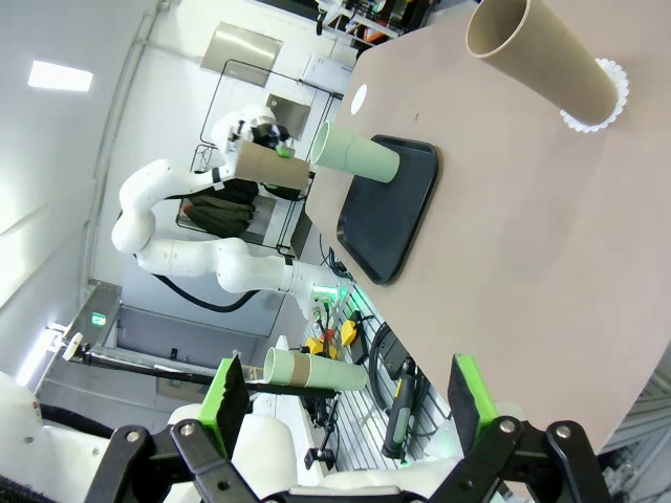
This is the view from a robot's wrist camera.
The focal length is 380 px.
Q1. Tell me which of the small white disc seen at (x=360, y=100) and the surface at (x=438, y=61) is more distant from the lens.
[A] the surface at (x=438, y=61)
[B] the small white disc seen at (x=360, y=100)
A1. [B]

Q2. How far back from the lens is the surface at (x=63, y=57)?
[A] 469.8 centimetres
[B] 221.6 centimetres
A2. [B]

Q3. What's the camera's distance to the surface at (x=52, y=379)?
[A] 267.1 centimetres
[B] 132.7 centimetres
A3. [A]

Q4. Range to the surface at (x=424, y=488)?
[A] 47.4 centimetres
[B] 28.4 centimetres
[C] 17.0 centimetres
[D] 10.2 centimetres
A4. [A]

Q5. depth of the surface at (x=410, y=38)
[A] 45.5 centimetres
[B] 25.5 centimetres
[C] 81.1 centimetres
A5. [C]

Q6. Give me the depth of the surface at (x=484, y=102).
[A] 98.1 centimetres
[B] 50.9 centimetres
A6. [B]

